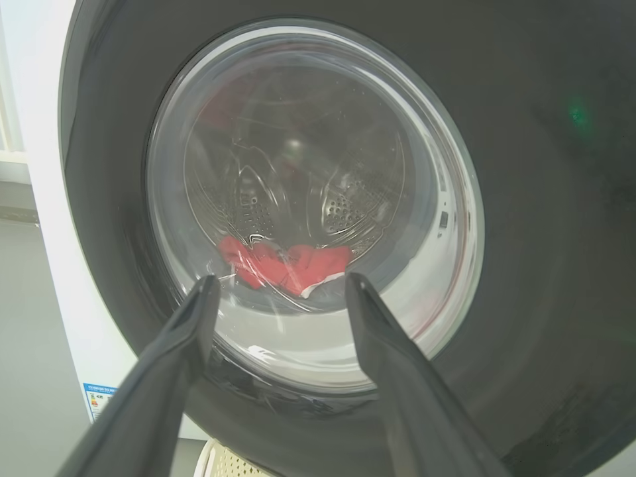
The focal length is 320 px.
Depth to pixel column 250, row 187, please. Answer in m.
0.426 m.
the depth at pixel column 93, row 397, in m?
0.479 m.
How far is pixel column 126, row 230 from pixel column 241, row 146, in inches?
6.7 in.
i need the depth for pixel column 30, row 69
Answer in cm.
28.5 cm.
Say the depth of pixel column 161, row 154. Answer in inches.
13.9 in.
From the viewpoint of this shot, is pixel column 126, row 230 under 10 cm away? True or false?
False.
